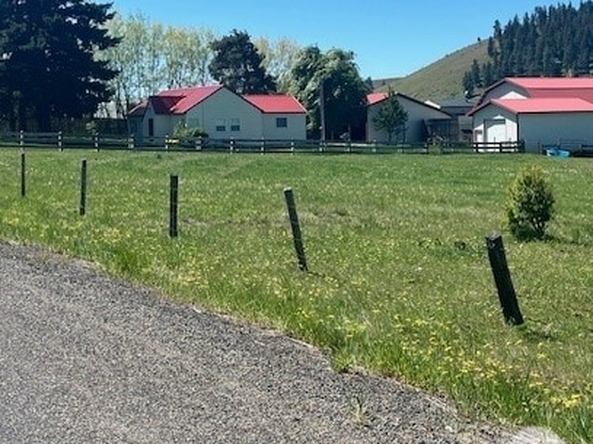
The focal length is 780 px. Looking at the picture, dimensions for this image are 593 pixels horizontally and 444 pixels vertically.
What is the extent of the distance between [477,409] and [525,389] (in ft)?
1.73

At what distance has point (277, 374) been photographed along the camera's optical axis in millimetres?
5652

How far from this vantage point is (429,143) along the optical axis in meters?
62.9

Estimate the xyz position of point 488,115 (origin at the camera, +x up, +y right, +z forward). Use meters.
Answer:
(9.80, 17.76, 71.26)

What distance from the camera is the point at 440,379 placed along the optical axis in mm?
5395

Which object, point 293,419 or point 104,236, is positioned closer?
point 293,419

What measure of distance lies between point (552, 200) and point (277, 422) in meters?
12.0

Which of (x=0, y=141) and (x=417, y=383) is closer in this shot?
(x=417, y=383)

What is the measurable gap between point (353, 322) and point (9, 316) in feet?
10.3

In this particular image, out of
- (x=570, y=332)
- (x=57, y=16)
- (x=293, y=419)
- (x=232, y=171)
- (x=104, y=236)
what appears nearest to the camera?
(x=293, y=419)

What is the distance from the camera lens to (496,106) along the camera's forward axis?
69.4 m

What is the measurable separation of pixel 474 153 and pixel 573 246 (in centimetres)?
4422

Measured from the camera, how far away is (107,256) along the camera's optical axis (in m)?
10.4

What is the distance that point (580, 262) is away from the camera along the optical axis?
12.2 metres

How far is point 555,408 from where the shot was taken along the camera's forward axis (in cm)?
483

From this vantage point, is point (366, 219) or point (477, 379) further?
point (366, 219)

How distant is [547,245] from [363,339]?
888 cm

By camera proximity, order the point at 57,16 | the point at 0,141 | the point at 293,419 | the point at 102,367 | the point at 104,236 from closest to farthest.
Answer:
the point at 293,419, the point at 102,367, the point at 104,236, the point at 0,141, the point at 57,16

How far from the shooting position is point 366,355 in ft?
19.6

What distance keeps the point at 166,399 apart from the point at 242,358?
984mm

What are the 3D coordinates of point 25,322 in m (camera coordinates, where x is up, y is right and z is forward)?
(-0.89, -2.41, 7.15)

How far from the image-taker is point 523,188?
1527 cm

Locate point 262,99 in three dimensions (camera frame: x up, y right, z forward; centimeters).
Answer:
(1142, -312, 7269)
